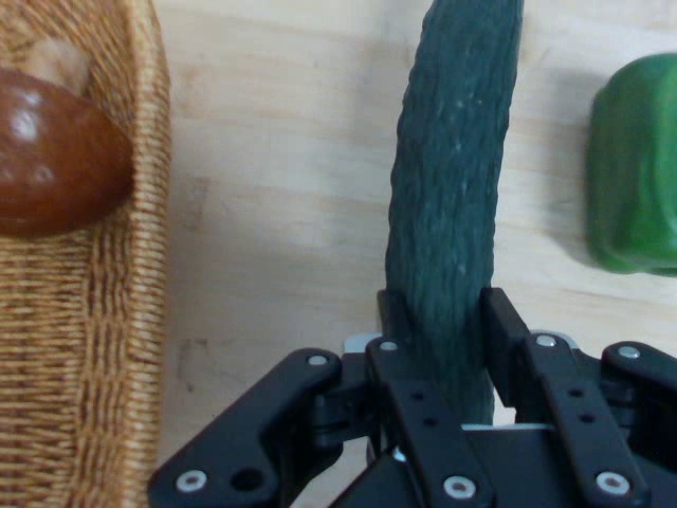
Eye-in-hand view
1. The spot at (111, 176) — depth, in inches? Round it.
Close to 9 in.
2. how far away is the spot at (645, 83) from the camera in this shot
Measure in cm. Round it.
The camera is 23 cm from the spot at (645, 83).
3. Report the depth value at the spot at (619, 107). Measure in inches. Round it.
Somewhere near 10 in.
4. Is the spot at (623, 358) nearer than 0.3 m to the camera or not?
Yep.
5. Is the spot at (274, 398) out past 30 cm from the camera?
Nope.
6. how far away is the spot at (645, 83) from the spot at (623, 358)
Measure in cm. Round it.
Best guess: 13 cm.
